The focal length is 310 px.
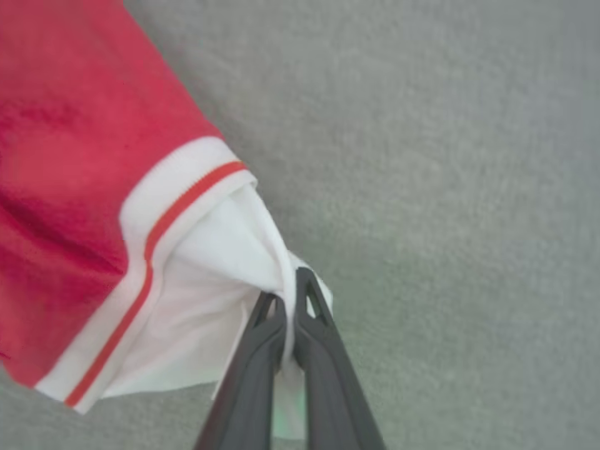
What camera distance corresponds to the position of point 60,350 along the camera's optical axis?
11.4cm

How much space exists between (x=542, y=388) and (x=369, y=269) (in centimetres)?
10.7

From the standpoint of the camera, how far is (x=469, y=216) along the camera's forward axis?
6.03 inches

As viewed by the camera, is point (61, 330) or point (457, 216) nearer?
point (61, 330)

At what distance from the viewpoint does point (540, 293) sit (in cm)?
15.6

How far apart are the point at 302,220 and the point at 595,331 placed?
162mm

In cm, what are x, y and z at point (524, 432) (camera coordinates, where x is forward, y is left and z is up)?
(15.2, -10.9, -10.1)

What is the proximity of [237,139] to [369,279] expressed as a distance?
0.087m

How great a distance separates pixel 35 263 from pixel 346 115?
0.150 meters

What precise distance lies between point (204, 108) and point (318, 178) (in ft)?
0.200

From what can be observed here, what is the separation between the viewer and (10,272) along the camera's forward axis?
0.384 ft

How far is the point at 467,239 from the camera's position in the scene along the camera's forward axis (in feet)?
0.499

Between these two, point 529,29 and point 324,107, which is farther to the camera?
point 529,29

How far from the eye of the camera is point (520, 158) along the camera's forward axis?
0.161 m

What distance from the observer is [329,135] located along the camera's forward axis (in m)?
0.146

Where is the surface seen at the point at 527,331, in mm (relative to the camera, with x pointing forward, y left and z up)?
(154, -111, -52)

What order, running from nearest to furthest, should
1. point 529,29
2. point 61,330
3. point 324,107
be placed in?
point 61,330
point 324,107
point 529,29

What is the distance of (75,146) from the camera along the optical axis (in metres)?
0.123

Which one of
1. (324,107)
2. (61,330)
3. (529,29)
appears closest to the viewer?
(61,330)

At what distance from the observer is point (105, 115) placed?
124 mm

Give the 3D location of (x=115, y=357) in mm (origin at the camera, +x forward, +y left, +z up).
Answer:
(117, 73, -52)

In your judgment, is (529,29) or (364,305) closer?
(364,305)

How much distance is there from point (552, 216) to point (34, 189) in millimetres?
241
